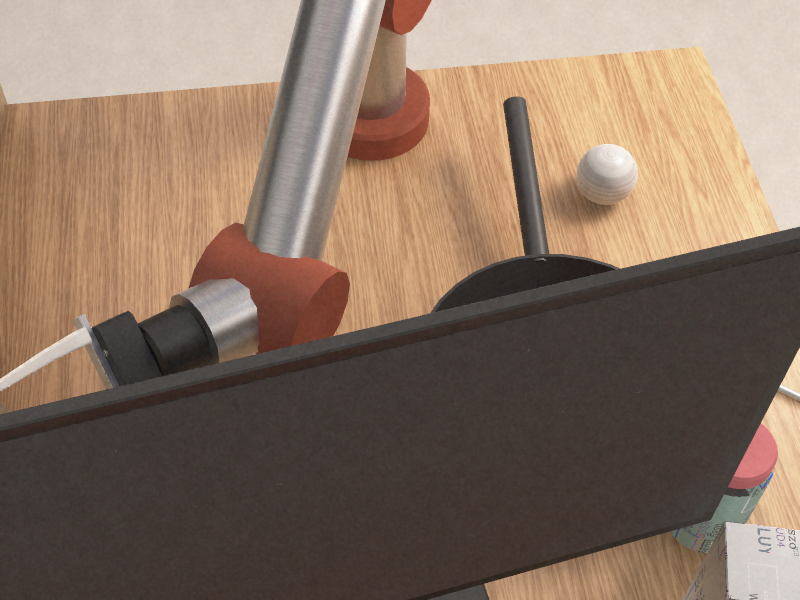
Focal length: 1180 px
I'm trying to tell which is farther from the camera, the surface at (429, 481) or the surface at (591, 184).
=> the surface at (591, 184)
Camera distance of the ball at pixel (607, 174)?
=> 42.4 inches
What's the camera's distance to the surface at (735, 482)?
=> 32.2 inches
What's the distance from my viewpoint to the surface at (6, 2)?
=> 93.7 inches
